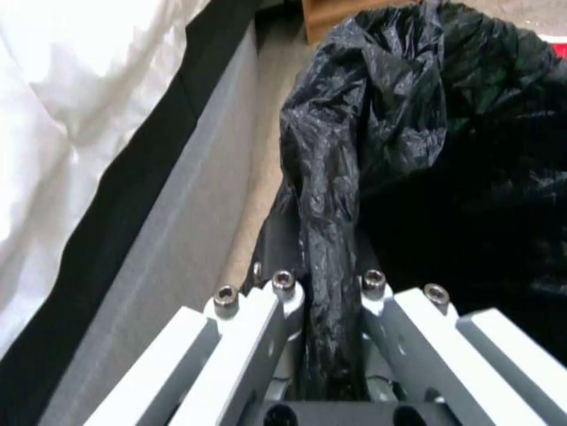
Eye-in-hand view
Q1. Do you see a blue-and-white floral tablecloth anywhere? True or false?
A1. False

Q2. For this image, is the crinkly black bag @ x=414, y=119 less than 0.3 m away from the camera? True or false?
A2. True

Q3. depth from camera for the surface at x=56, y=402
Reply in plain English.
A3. From where the picture was taken, the surface at x=56, y=402 is about 0.280 m away.

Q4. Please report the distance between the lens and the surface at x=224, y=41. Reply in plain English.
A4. Relative to the camera, the surface at x=224, y=41 sits at a depth of 0.646 m.

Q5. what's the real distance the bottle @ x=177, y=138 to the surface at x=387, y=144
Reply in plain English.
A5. I can't see the bottle here.

